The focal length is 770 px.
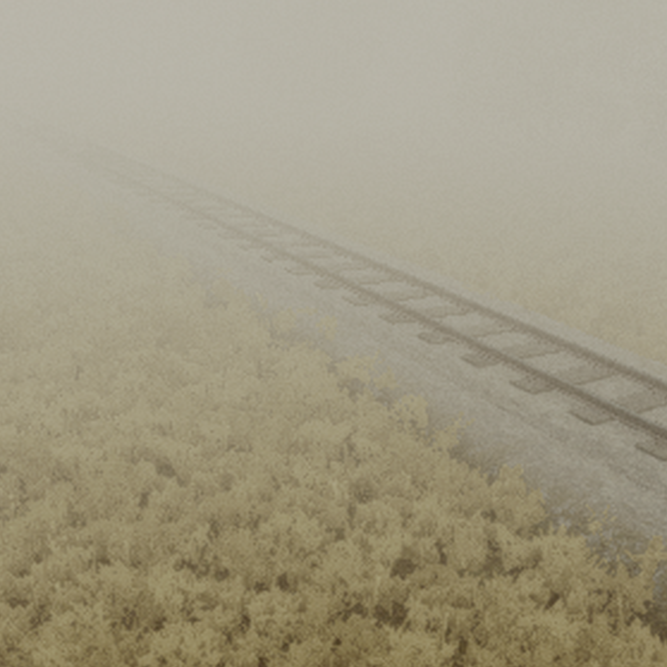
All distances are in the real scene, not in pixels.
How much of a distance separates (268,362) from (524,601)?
7.22 m

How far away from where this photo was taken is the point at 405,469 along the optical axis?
32.5ft

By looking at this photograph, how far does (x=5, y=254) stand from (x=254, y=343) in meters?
7.94

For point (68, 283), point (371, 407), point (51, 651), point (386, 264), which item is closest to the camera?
point (51, 651)

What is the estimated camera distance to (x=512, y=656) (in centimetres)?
681

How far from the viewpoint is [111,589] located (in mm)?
7235

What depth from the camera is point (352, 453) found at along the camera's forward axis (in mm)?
10538

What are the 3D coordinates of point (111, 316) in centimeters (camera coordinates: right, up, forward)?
(-413, 20, 1489)

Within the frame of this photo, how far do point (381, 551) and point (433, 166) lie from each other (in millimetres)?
34125

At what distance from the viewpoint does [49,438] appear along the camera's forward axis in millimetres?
10137

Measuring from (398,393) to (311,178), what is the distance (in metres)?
20.9

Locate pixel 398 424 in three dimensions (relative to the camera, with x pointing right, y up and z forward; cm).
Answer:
(97, -138, 1112)

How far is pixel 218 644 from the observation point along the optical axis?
674 centimetres

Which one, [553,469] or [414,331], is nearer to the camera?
[553,469]

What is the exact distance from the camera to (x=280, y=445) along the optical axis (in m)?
10.5

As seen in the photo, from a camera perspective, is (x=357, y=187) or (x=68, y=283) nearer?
(x=68, y=283)

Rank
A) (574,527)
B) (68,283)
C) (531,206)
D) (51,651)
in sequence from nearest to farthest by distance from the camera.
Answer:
(51,651)
(574,527)
(68,283)
(531,206)

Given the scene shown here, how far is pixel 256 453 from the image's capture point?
9727mm

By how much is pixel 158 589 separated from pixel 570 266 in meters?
16.3

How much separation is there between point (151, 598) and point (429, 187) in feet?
93.0
